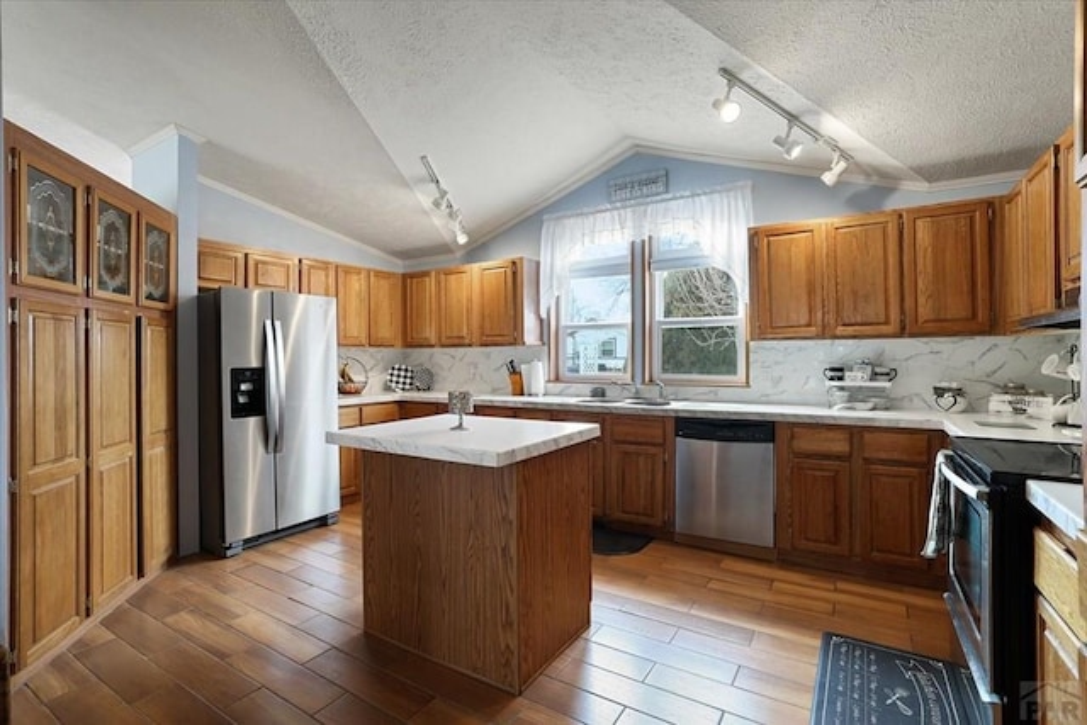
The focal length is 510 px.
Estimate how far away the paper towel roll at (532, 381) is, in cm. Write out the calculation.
Opposite edges: (532, 360), (537, 397)
Real size ~ 32.3 cm
Size in pixels = sqrt((537 - 532)**2 + (397 - 360)**2) = 37 px
Distance from the camera = focal length * real size / size in pixels = 510 * 32.3 / 37 = 445.2 cm
